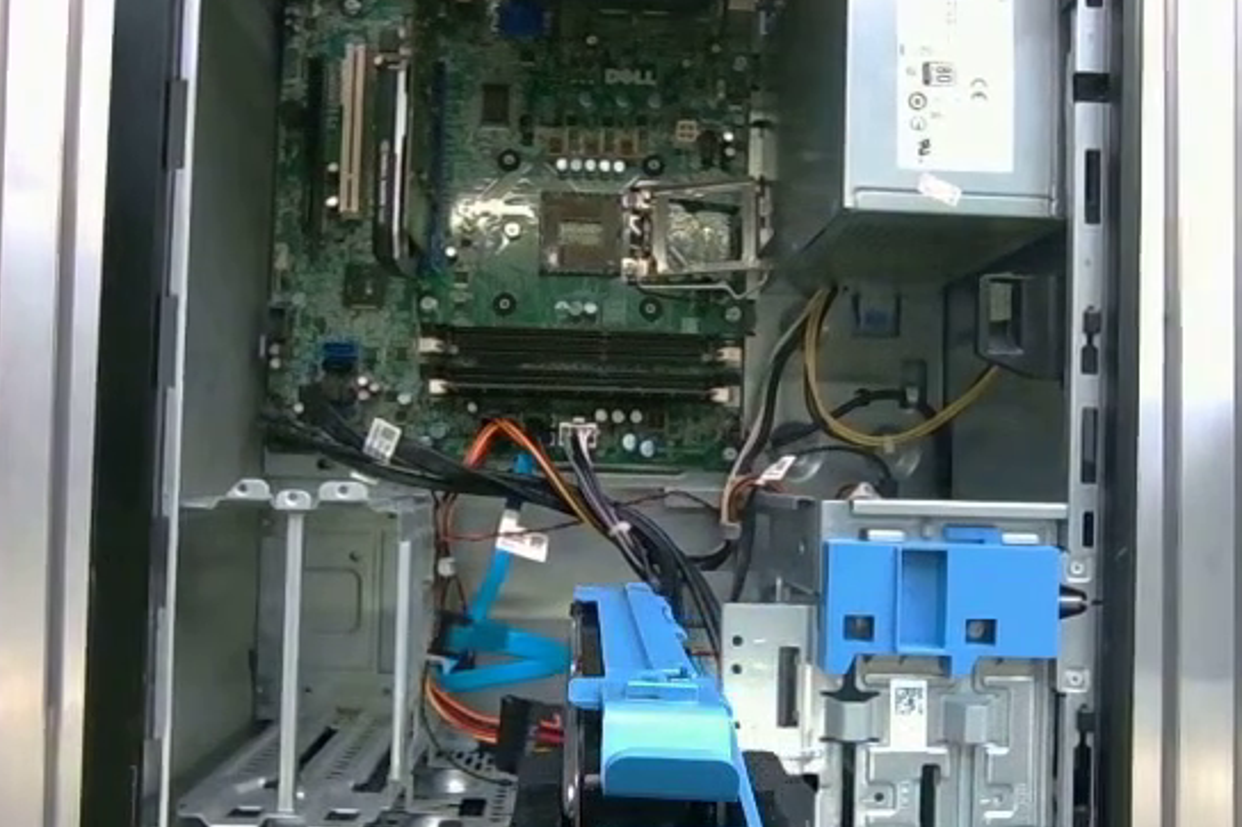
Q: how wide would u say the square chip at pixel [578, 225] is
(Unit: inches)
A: 1.6 in.
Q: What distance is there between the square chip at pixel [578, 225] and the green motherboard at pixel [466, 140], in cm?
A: 7.3 cm.
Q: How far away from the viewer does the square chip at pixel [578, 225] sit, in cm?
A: 46.5 cm.
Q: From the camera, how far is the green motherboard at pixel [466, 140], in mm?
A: 467 mm.
